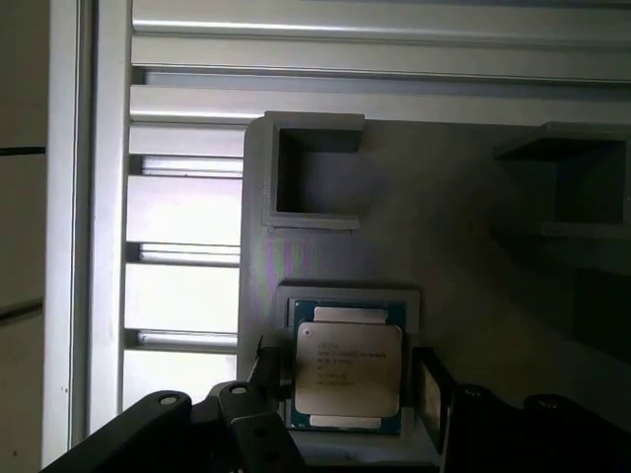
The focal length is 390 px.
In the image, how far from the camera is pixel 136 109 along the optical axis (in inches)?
6.79

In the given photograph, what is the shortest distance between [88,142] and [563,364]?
234 mm

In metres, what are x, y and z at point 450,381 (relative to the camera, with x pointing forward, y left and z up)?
(0.120, -0.042, -0.044)

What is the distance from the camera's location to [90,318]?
0.178m

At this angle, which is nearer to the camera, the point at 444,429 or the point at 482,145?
the point at 444,429

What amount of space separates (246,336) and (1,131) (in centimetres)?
115.3

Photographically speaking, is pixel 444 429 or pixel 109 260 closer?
pixel 444 429

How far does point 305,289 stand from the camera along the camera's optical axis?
0.516ft

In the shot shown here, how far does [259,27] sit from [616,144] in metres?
0.147

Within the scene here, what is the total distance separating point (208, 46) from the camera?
0.172m

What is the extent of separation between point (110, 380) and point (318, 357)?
100 millimetres

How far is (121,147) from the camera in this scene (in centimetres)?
17.3

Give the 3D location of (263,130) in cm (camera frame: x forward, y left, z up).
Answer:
(16.7, 2.3, 4.8)

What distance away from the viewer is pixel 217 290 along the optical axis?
0.175 metres

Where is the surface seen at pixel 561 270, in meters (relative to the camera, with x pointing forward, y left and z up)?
(0.166, -0.105, -0.013)

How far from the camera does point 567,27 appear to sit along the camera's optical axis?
0.169 meters

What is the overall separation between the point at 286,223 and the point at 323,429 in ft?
0.290

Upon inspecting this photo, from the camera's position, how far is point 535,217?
0.544ft

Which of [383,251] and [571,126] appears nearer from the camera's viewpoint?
[571,126]

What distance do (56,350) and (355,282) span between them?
13.9cm

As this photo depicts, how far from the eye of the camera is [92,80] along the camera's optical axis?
0.177 meters
